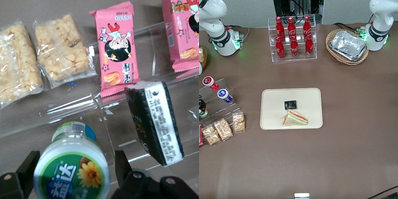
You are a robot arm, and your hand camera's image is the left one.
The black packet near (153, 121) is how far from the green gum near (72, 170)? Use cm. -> 8.0 cm
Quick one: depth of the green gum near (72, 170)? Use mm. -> 116 mm
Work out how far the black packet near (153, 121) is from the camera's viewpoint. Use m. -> 0.151 m
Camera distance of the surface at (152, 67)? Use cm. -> 29.2 cm
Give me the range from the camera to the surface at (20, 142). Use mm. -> 274 mm
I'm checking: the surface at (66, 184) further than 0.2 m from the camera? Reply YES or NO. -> NO
